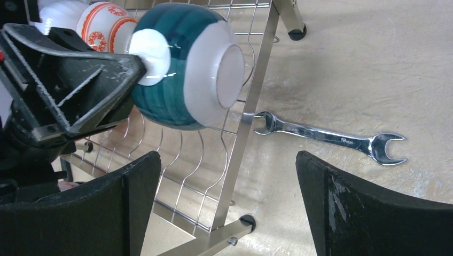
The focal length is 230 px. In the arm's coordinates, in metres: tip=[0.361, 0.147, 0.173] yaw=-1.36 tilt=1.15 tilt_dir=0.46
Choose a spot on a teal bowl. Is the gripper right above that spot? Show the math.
Teal bowl: pixel (186, 90)
Where the gripper would land: (292, 165)
Error right in the picture ≈ -0.033 m
Error up in the picture ≈ 0.048 m
Picture right, in the arm's axes = (cos(yaw), sin(yaw)) = (cos(-1.36), sin(-1.36)) = (0.209, -0.978)
Picture up, in the arm's axes = (-sin(yaw), cos(yaw)) = (0.978, 0.209)
Move = error right × picture right + error up × picture up = -0.033 × (0.209, -0.978) + 0.048 × (0.978, 0.209) = (0.040, 0.042) m
Target = tip + move = (0.361, 0.147) + (0.040, 0.042) = (0.401, 0.189) m
Distance to move = √(0.040² + 0.042²) = 0.058 m
Lined up (within 0.02 m)? 0.058 ≥ 0.02, so no
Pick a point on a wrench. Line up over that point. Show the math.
Wrench: pixel (372, 146)
Where the gripper would land: (292, 165)
Error right in the picture ≈ 0.087 m
Error up in the picture ≈ 0.017 m
Picture right, in the arm's axes = (cos(yaw), sin(yaw)) = (cos(-1.36), sin(-1.36)) = (0.209, -0.978)
Picture up, in the arm's axes = (-sin(yaw), cos(yaw)) = (0.978, 0.209)
Move = error right × picture right + error up × picture up = 0.087 × (0.209, -0.978) + 0.017 × (0.978, 0.209) = (0.035, -0.082) m
Target = tip + move = (0.361, 0.147) + (0.035, -0.082) = (0.396, 0.065) m
Distance to move = √(0.035² + (-0.082)²) = 0.089 m
Lined up already (within 0.02 m)? 0.089 ≥ 0.02, so no
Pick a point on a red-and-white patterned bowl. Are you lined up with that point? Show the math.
Red-and-white patterned bowl: pixel (106, 25)
Where the gripper would land: (292, 165)
Error right in the picture ≈ -0.190 m
Error up in the picture ≈ 0.175 m
Picture right, in the arm's axes = (cos(yaw), sin(yaw)) = (cos(-1.36), sin(-1.36)) = (0.209, -0.978)
Picture up, in the arm's axes = (-sin(yaw), cos(yaw)) = (0.978, 0.209)
Move = error right × picture right + error up × picture up = -0.190 × (0.209, -0.978) + 0.175 × (0.978, 0.209) = (0.131, 0.222) m
Target = tip + move = (0.361, 0.147) + (0.131, 0.222) = (0.492, 0.369) m
Distance to move = √(0.131² + 0.222²) = 0.258 m
Lined up (within 0.02 m)? 0.258 ≥ 0.02, so no
